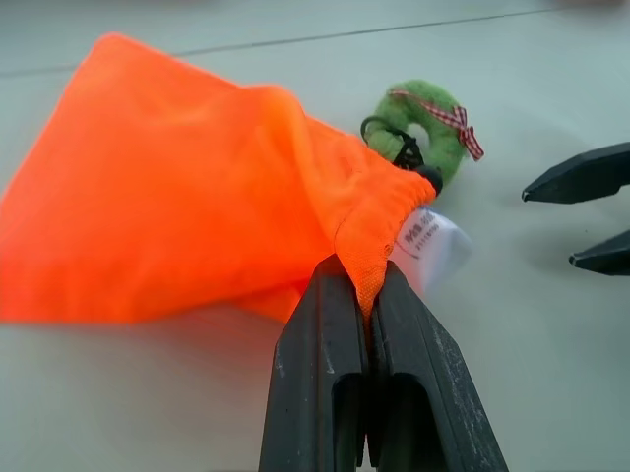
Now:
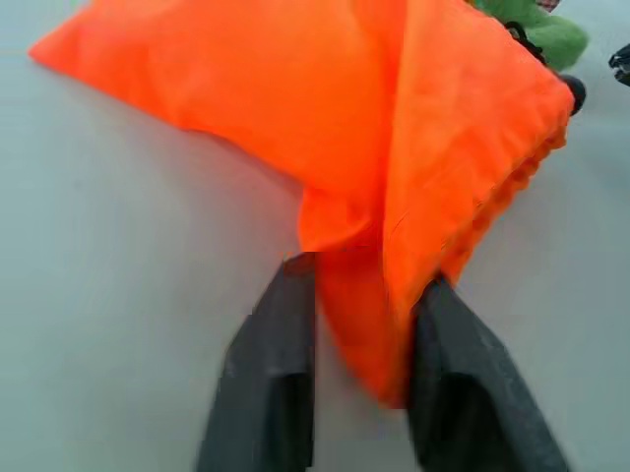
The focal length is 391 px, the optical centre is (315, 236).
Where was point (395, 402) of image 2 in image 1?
on the gripper
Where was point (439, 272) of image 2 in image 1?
on the gripper
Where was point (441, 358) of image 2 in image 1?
on the gripper
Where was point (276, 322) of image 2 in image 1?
on the gripper
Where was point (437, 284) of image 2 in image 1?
on the gripper
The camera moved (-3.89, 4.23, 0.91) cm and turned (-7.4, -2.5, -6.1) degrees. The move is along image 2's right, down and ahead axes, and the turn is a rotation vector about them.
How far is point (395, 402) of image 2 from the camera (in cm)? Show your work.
Same point in image 1: it moves with the camera, so can't triangulate
Estimated depth ≈ 7.7 cm
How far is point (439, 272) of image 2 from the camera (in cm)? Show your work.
Same point in image 1: it moves with the camera, so can't triangulate
Estimated depth ≈ 7.6 cm
